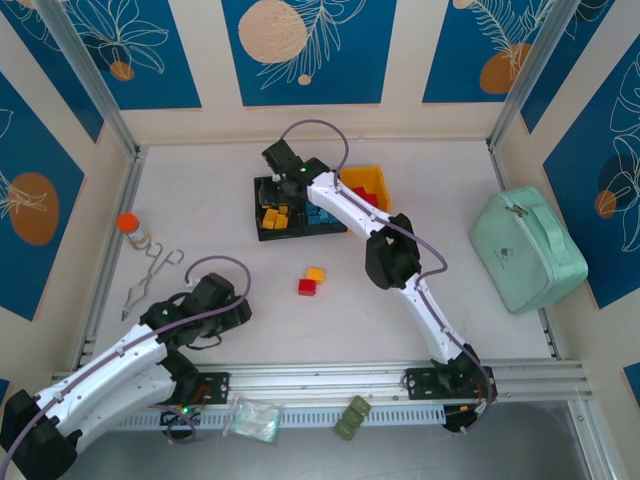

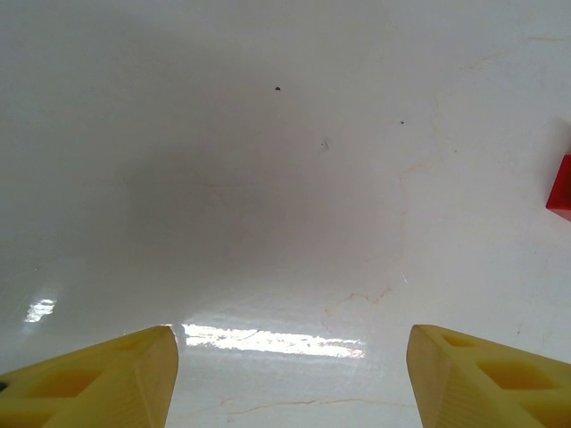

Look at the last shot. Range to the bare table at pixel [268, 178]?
Its depth is about 14.0 cm.

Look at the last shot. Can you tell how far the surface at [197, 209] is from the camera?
13.2 cm, roughly.

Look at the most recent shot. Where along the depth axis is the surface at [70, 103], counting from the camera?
That's 11.6 cm.

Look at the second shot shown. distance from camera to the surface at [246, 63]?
13.3 cm or so.

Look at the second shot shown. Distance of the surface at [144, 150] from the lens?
12.5 cm.

